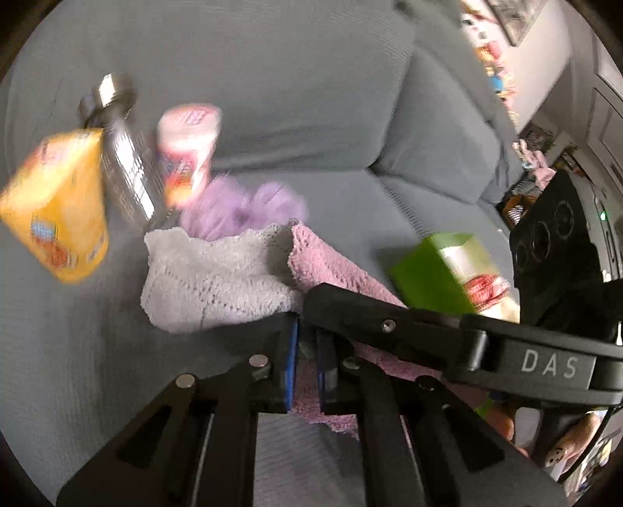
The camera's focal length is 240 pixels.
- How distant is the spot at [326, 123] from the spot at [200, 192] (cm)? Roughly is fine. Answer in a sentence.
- distance from the spot at [200, 192] to the spot at [326, 123] is roughly 20 centimetres
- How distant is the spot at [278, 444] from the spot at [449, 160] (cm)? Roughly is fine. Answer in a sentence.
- distance from the spot at [449, 160] to the spot at [278, 444] is roughly 68 centimetres
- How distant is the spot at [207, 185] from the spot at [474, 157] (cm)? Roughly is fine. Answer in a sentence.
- distance from the spot at [474, 157] to the spot at [207, 185] is roughly 73 centimetres
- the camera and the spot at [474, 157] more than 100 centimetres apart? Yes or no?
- No.
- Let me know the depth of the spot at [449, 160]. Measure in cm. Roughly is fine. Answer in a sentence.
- In camera coordinates, the spot at [449, 160] has a depth of 53 centimetres.
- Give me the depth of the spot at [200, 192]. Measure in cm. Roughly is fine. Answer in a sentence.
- In camera coordinates, the spot at [200, 192] has a depth of 22 centimetres.
